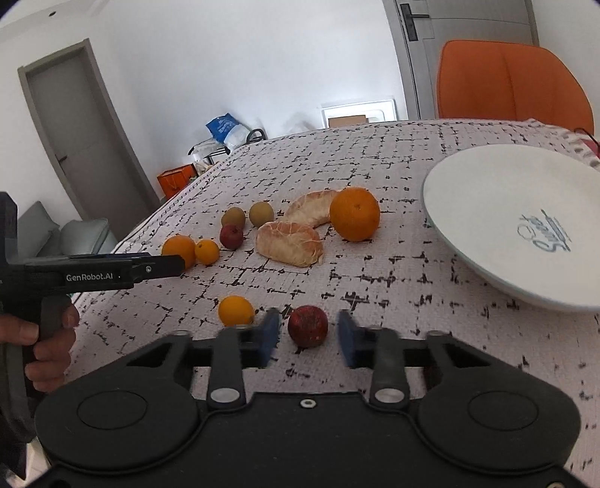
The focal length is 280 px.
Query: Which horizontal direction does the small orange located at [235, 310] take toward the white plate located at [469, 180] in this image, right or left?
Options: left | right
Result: right
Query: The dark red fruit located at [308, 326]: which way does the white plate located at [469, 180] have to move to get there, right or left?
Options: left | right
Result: left
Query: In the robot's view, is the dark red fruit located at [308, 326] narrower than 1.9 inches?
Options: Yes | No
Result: Yes
